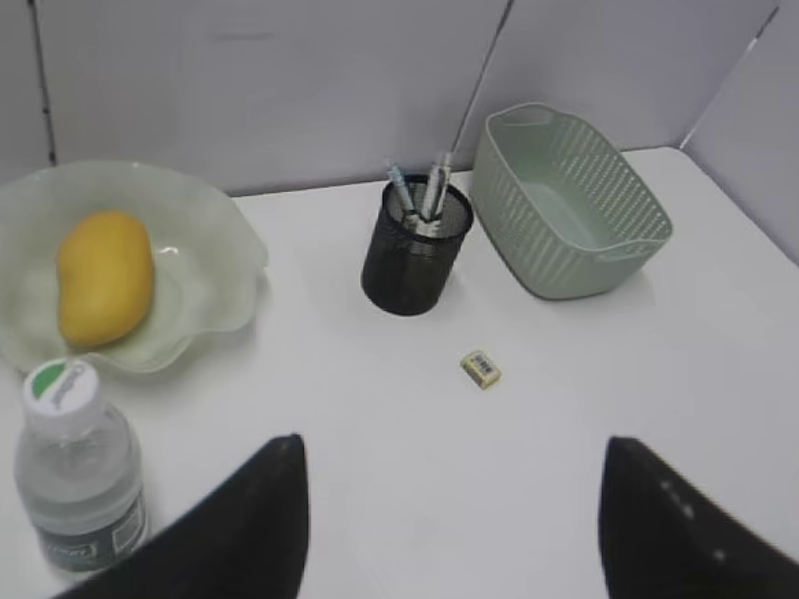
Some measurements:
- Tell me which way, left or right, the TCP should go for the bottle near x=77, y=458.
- left
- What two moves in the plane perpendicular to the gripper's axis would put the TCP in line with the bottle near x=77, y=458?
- left 7.1 in; down 4.5 in
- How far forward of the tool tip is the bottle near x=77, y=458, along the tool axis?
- 7.2 in
